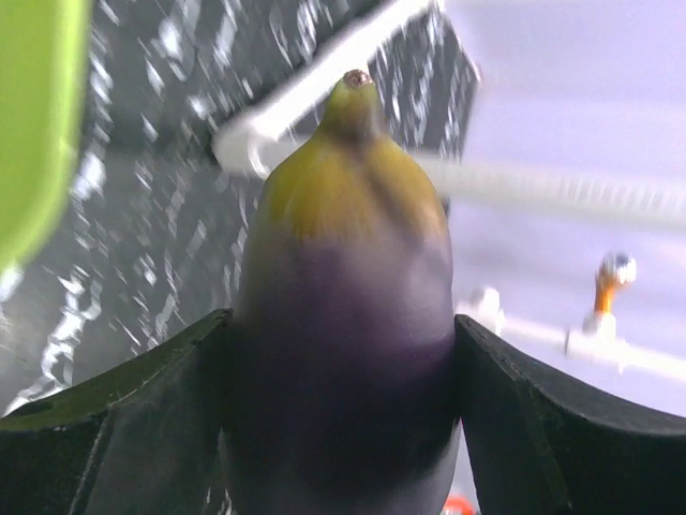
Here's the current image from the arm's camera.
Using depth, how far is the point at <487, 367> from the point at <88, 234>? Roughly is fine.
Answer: 28 cm
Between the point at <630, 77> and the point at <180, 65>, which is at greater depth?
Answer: the point at <630, 77>
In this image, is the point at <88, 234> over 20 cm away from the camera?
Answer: yes
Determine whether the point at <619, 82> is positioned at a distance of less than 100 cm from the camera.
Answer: yes
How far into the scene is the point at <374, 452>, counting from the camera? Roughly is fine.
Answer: 11 cm
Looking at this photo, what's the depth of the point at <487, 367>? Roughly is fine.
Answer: 10 cm
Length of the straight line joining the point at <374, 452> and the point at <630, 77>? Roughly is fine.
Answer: 90 cm
